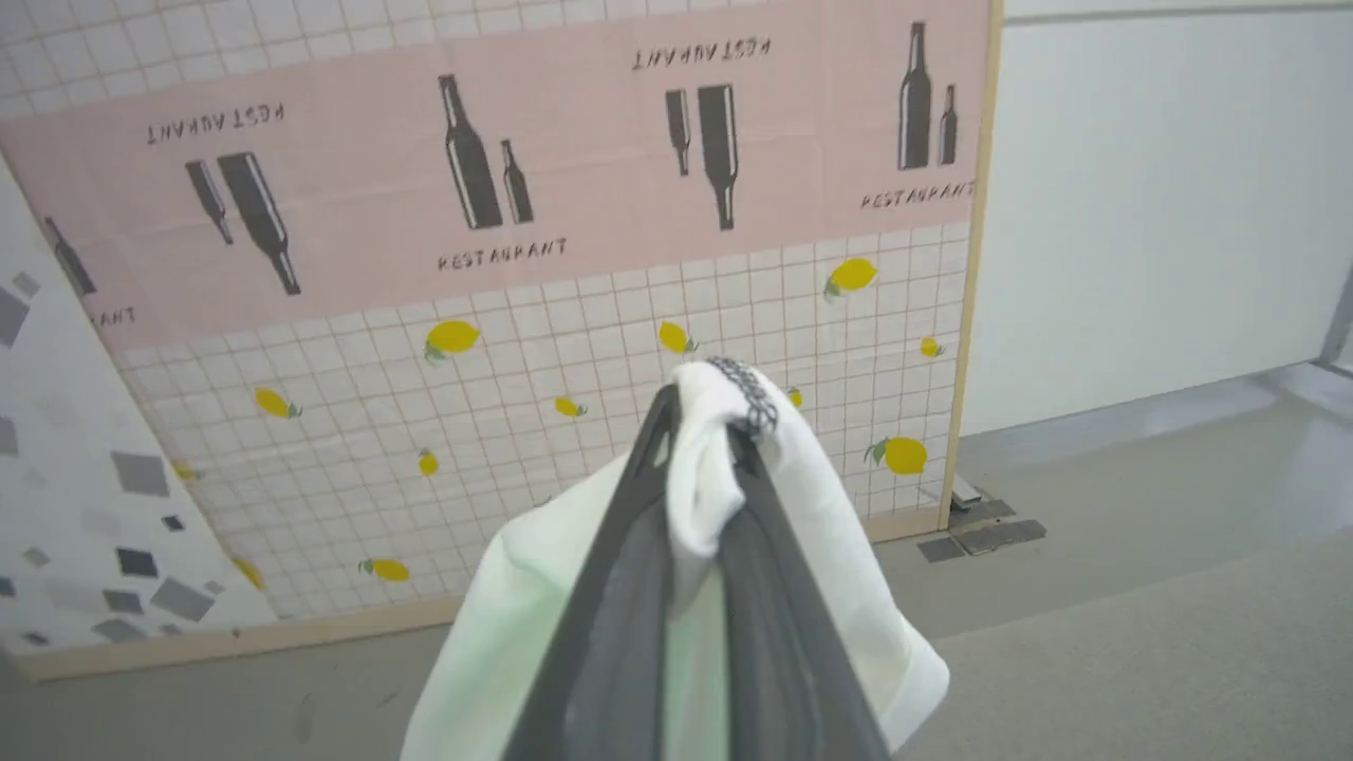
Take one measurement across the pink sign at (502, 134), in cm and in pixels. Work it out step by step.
Real span ≈ 29.2 cm
Edge pixels: (487, 38), (526, 282)
Span in the image = √((526 − 487)² + (282 − 38)²) = 247 px
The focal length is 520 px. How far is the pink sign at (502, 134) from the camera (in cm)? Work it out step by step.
Depth = focal length × real span / span in the image = 520 × 29.2 / 247 = 61.5 cm
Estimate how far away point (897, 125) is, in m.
0.70
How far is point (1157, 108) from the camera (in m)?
0.90
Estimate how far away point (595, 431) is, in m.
0.83
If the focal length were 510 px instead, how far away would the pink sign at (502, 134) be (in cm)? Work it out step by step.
Depth = focal length × real span / span in the image = 510 × 29.2 / 247 = 60.3 cm
